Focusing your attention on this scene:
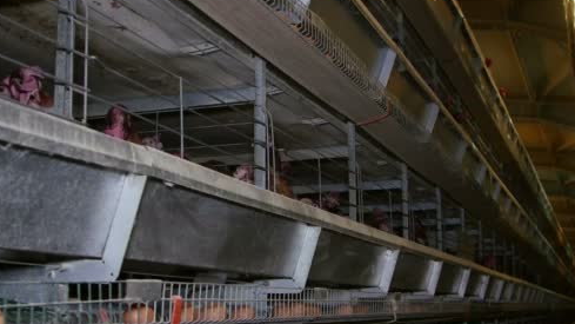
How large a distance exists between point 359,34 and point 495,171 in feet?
21.8

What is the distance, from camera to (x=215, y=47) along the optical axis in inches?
135

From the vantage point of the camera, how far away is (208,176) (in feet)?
8.22

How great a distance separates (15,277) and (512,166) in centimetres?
1085

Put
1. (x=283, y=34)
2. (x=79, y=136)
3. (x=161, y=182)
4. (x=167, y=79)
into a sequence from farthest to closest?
(x=167, y=79), (x=283, y=34), (x=161, y=182), (x=79, y=136)

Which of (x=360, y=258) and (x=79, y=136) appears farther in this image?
(x=360, y=258)

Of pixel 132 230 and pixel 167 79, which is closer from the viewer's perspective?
pixel 132 230

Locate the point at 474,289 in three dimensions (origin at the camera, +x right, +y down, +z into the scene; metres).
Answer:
(2.19, 1.49, 8.49)

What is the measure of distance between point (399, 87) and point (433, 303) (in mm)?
2051

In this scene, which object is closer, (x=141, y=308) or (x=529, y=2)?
(x=141, y=308)

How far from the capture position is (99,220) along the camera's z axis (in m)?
2.13

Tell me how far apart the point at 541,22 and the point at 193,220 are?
32.8 ft

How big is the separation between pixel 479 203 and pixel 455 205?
0.36 metres

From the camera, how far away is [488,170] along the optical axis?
8.91 m

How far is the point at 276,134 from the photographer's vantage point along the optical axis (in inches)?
212

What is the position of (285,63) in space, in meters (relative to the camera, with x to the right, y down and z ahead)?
(-0.01, -0.48, 3.56)

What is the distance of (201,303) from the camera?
2707 millimetres

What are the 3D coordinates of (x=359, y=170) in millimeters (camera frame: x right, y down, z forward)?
(577, 66, 5855)

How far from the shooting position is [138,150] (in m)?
2.14

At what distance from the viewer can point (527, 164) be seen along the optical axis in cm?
1338

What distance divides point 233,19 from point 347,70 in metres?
0.97

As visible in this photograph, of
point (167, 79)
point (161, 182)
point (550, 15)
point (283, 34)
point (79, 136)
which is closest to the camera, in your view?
point (79, 136)

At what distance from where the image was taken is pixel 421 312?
5.74m
